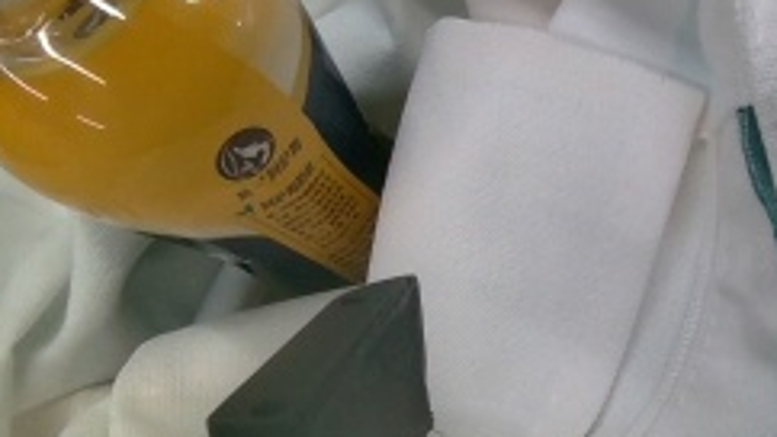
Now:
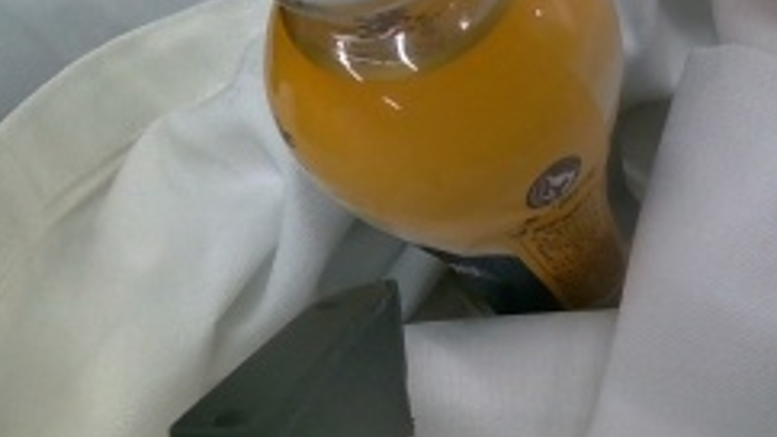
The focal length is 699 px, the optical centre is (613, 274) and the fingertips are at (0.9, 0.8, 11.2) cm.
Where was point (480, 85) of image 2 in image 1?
[132, 68]
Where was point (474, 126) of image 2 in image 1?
[138, 107]
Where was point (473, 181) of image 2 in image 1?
[158, 160]
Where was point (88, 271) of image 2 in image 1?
out of view
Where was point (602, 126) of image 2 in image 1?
[285, 99]
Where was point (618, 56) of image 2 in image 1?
[296, 34]
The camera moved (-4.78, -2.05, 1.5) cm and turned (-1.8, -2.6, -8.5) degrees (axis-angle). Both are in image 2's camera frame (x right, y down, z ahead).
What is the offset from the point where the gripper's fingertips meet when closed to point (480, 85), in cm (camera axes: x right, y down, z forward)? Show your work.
In image 1: (132, 68)
Lens distortion: small
Without the rotation = (132, 68) rotated by (1.8, 2.6, 8.5) degrees = (208, -15)
Shift in x = 208 - 480 = -272 px
Pixels from centre = 208 - 613 = -405 px
Depth = (focal length · move right - pixels from centre · move ahead) / shift = (699 · (-4.78) - (-405) · 1.5) / (-272) = (-3341.22 - (-607.5)) / (-272) = -2733.72 / (-272) = 10.1 cm
Right of the camera = (x - centre x) · depth / focal length = (480 - 613) · 10.1 / 699 = -1.9 cm
Down from the camera = (y - centre y) · depth / focal length = (85 - 274) · 10.1 / 699 = -2.7 cm
From the fingertips = (right, down, depth) - fingertips = (-1.9, -2.7, 10.1) - (0.9, 0.8, 11.2) = (-2.8, -3.5, -1.1) cm
If I closed now, would that point be between the fingertips? no
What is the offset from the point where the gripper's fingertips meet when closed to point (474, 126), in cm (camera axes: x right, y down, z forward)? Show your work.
In image 1: (138, 107)
Lens distortion: small
Without the rotation = (138, 107) rotated by (1.8, 2.6, 8.5) degrees = (209, 24)
Shift in x = 209 - 474 = -265 px
Pixels from centre = 209 - 613 = -404 px
Depth = (focal length · move right - pixels from centre · move ahead) / shift = (699 · (-4.78) - (-404) · 1.5) / (-265) = (-3341.22 - (-606)) / (-265) = -2735.22 / (-265) = 10.3 cm
Right of the camera = (x - centre x) · depth / focal length = (474 - 613) · 10.3 / 699 = -2.0 cm
Down from the camera = (y - centre y) · depth / focal length = (126 - 274) · 10.3 / 699 = -2.2 cm
From the fingertips = (right, down, depth) - fingertips = (-2.0, -2.2, 10.3) - (0.9, 0.8, 11.2) = (-2.9, -3.0, -0.9) cm
If I closed now, would that point be between the fingertips? no
